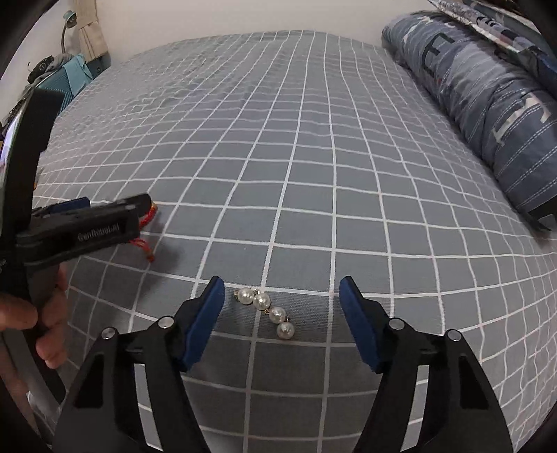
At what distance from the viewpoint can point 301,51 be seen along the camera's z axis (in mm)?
509

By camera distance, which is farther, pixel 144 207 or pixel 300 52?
pixel 300 52

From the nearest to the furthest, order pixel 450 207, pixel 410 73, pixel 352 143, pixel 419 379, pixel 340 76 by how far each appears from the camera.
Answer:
pixel 419 379 < pixel 450 207 < pixel 352 143 < pixel 340 76 < pixel 410 73

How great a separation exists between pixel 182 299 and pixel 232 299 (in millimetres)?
38

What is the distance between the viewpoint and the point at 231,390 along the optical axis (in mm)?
105

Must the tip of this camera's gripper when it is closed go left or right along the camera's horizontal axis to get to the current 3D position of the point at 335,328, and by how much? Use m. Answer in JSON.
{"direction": "right", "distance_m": 0.033}

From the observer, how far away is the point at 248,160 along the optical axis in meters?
0.231

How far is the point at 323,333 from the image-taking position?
129 mm

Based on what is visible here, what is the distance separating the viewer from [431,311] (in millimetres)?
133

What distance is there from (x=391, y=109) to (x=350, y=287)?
40.8cm

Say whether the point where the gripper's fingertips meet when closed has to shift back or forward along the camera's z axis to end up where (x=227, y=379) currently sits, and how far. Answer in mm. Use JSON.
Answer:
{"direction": "back", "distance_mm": 21}

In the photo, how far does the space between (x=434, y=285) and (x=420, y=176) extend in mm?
148

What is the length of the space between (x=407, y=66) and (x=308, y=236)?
0.764 meters

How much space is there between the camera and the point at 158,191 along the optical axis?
0.199 meters

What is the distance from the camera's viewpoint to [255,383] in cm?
10.8

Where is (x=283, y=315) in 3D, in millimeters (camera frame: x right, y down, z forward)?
(-1, 58, 132)

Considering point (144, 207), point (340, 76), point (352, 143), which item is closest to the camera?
point (144, 207)

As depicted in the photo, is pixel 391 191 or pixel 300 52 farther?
pixel 300 52

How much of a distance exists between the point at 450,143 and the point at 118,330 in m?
0.555

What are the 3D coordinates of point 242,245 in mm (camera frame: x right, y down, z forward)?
(-33, 15, 166)

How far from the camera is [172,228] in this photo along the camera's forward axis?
0.173 metres

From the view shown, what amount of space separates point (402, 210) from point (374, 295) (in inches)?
3.83

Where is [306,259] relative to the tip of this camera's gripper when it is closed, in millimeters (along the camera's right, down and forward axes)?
(16, -12, 31)

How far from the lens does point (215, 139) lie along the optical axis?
0.257 m

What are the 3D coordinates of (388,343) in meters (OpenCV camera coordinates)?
(0.039, 0.044, 0.066)

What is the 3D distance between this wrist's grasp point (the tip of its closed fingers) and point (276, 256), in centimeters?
3.6

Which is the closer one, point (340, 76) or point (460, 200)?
point (460, 200)
